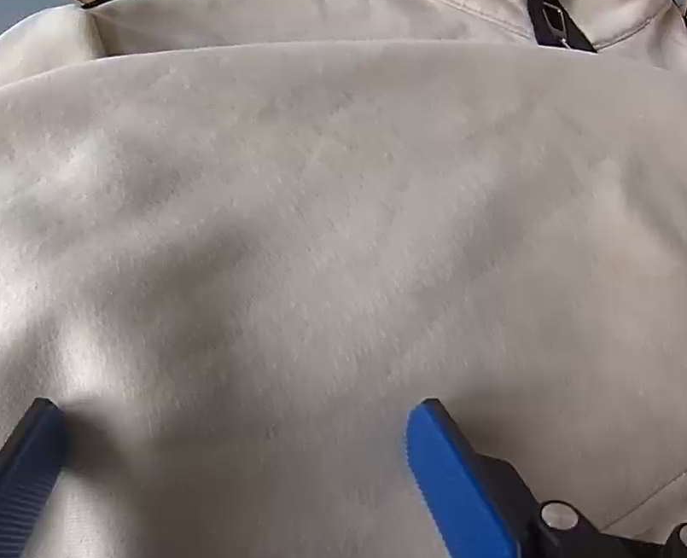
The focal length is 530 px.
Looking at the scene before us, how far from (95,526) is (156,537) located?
12mm

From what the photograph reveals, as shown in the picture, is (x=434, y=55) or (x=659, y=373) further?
(x=434, y=55)

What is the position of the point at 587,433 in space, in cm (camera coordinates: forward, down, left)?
(12.1, 3.9, -6.5)

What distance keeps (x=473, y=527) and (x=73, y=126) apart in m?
0.139

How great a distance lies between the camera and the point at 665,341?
131 mm

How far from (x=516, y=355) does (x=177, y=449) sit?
0.081 metres

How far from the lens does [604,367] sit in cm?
12.5

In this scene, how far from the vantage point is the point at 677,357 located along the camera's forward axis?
131 millimetres

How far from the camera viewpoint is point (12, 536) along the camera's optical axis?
0.069 m

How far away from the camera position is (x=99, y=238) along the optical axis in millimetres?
118

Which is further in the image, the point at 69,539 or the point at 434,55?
the point at 434,55

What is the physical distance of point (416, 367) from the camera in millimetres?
118

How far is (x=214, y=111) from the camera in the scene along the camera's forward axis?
0.141 meters

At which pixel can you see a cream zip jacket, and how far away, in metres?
(315, 230), 0.135 metres

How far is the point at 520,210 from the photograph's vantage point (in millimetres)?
153

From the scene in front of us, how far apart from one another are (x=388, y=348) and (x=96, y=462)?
0.225ft

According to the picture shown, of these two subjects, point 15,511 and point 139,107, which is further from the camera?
point 139,107

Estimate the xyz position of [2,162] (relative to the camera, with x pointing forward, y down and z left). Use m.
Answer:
(0.123, -0.034, 0.095)
